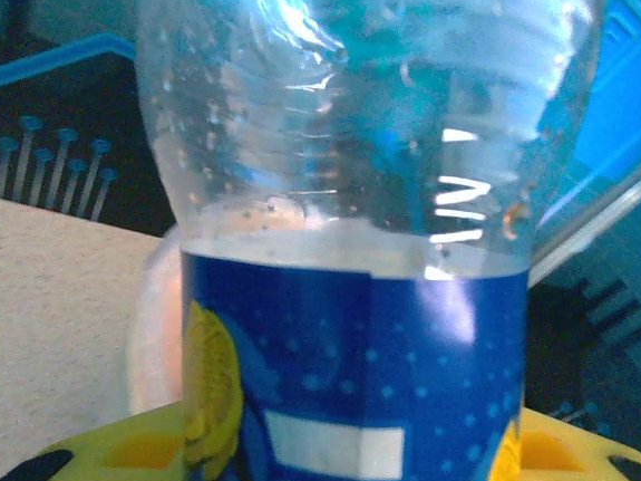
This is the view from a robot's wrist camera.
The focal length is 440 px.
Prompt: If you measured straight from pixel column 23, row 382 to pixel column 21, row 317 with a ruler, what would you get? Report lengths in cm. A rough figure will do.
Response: 8cm

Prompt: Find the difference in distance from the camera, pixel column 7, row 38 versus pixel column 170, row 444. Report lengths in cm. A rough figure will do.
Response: 37cm

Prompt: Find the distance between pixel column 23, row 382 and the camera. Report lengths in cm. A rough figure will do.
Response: 43cm

